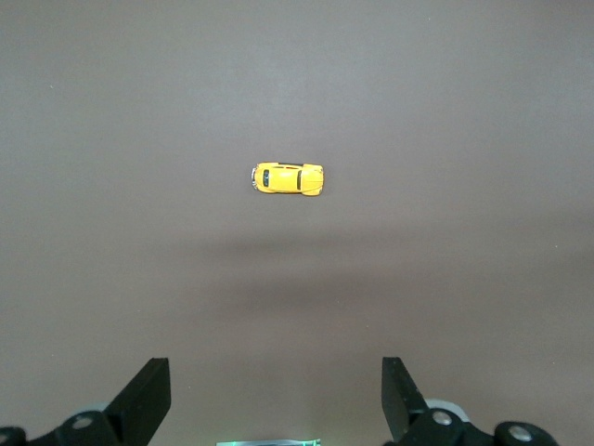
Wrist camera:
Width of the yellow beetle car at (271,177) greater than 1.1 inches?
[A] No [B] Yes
B
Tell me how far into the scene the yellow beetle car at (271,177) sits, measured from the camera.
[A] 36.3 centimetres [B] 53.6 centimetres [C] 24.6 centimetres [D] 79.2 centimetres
B
